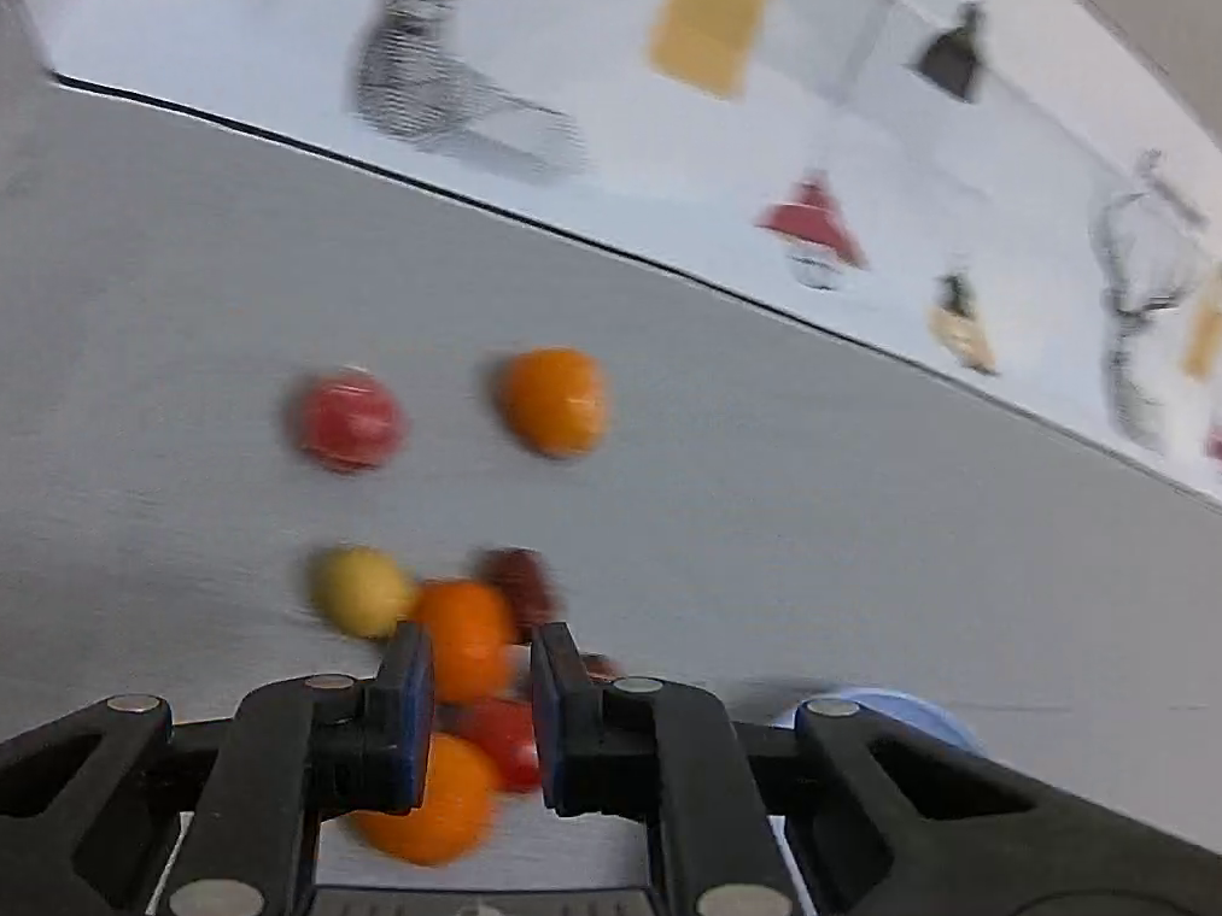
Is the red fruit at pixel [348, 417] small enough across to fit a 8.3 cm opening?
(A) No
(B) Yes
B
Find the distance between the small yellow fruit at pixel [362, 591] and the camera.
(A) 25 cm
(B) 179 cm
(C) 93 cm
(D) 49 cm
A
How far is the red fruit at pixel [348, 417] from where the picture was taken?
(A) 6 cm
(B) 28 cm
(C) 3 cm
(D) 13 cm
B
